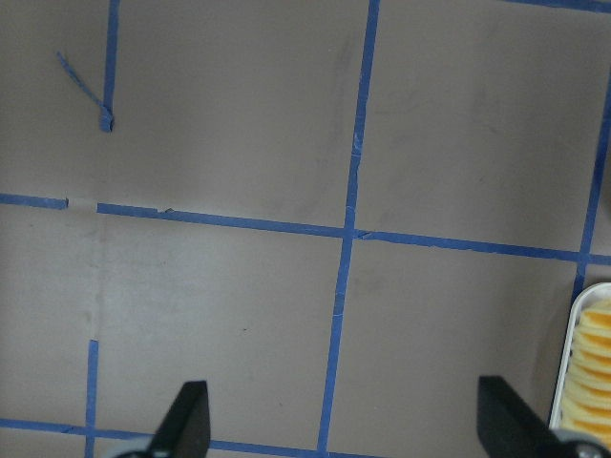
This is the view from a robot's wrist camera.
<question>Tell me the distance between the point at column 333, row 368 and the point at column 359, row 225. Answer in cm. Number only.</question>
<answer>15.2</answer>
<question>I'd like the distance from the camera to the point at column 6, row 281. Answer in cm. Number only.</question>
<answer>44.5</answer>
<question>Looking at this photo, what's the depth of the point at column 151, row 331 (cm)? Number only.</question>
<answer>45.3</answer>
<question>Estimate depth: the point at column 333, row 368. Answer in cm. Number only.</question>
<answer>45.9</answer>
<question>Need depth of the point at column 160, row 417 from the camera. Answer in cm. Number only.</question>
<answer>46.5</answer>
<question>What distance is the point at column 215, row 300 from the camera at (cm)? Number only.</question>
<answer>44.9</answer>
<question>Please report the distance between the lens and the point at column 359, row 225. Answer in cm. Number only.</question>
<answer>44.1</answer>
